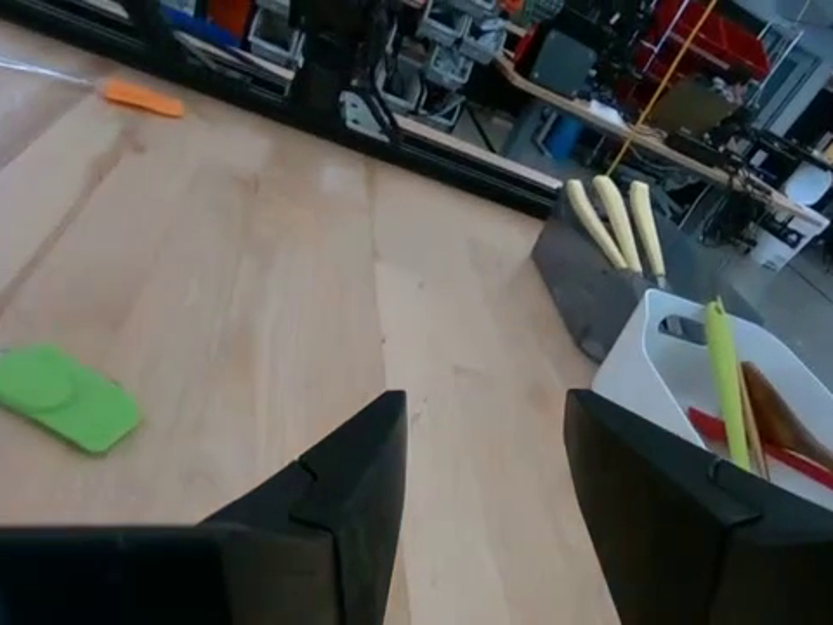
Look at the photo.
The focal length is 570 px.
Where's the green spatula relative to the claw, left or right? To reach the green spatula, the hand has to go left.
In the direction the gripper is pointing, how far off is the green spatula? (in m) In the gripper's forward direction, the gap from the tips to the green spatula measures 0.108 meters.
